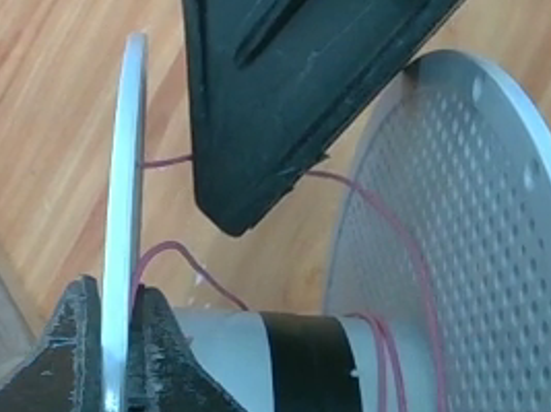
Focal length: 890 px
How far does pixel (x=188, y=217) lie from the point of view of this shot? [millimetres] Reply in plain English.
Looks like 368 millimeters.
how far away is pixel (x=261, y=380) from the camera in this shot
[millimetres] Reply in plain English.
Close to 172 millimeters.
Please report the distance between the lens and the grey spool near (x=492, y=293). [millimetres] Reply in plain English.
Around 154 millimeters.
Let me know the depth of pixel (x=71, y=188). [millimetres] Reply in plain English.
About 390 millimeters from the camera.
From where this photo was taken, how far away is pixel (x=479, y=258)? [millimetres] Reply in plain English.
160 millimeters.
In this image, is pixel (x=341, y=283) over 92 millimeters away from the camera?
yes
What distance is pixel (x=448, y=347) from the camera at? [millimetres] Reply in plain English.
Roughly 170 millimeters from the viewpoint.
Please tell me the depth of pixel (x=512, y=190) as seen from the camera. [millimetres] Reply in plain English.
Approximately 148 millimeters.
